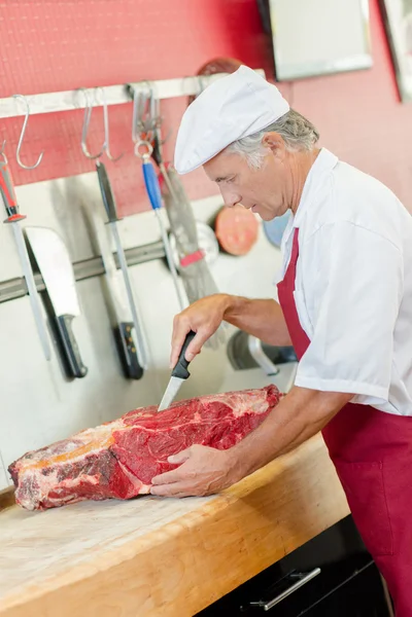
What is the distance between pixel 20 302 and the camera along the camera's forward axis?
2295 mm

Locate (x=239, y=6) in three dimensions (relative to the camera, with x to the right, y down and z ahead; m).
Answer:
(0.12, -1.09, 3.05)

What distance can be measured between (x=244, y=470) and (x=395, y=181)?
2.29 m

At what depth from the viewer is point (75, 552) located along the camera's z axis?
1.59 metres

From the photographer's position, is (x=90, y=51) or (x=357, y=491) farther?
(x=90, y=51)

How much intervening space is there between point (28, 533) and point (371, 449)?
77cm

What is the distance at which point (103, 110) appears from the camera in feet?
8.53

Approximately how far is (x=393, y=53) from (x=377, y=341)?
2.41 m

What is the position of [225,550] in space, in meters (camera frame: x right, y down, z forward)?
(0.04, 0.49, 1.71)

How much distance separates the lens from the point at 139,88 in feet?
8.13

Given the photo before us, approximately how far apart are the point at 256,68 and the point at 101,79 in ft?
2.41

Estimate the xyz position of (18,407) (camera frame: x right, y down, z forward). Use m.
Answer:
(-0.50, 0.27, 2.28)

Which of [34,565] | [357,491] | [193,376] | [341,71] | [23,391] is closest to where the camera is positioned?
[34,565]

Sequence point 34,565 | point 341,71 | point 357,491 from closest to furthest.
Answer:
point 34,565 → point 357,491 → point 341,71

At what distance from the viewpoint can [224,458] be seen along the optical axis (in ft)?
5.80

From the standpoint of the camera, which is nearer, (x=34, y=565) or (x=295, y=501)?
(x=34, y=565)

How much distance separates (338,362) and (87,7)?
1502 mm

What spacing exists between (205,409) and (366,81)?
6.74 feet

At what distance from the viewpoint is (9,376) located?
2.27 metres

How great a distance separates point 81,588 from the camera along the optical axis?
1.46 metres

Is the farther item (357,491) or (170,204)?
(170,204)

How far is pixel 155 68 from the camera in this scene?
2.77 m

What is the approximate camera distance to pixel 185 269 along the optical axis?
8.73 feet
